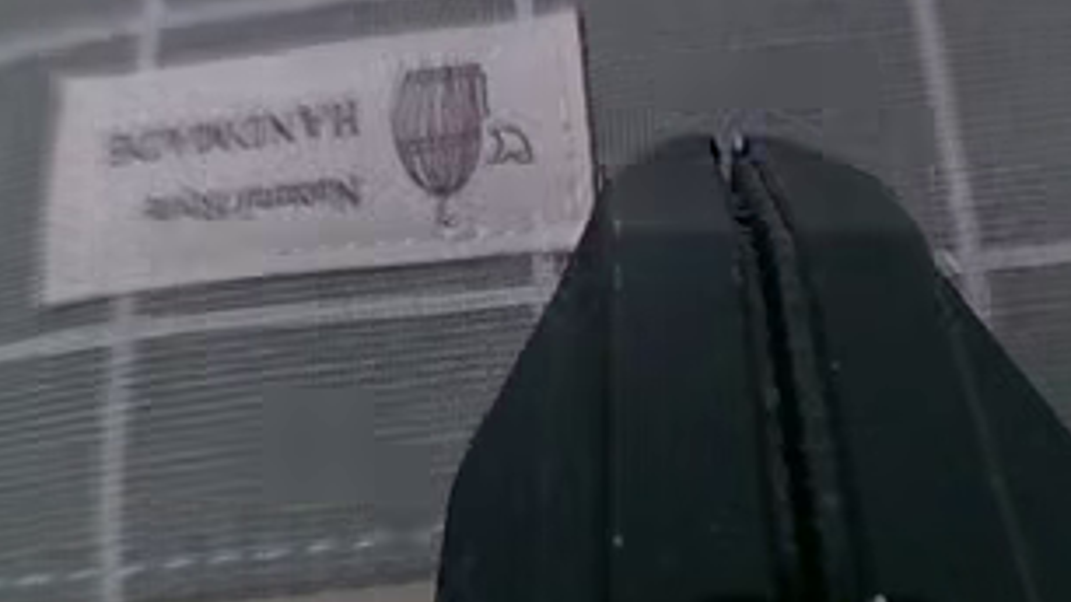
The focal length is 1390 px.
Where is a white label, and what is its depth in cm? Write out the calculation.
Position in the image: (407, 145)
Endpoints: (49, 185), (586, 130)
Span in pixels = √((586 − 49)² + (185 − 130)²) = 540 px
True span ≈ 5.6 cm
Depth = focal length × true span ÷ span in pixels = 1390 × 5.6 ÷ 540 = 14.4 cm
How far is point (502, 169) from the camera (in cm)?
13.6
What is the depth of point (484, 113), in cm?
13.9
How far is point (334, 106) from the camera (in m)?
0.141
